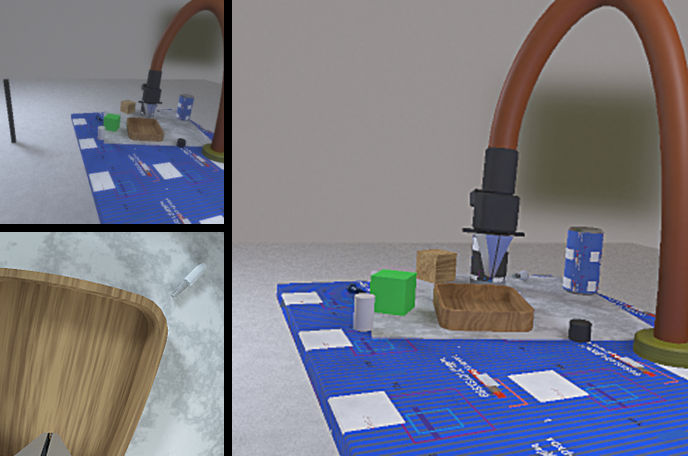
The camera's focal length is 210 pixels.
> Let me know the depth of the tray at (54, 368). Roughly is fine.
Roughly 6 inches.
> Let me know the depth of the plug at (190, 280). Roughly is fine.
Roughly 6 inches.
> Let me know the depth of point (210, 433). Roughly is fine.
Roughly 7 inches.
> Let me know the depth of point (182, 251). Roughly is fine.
Roughly 6 inches.
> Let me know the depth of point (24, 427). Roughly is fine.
Roughly 6 inches.
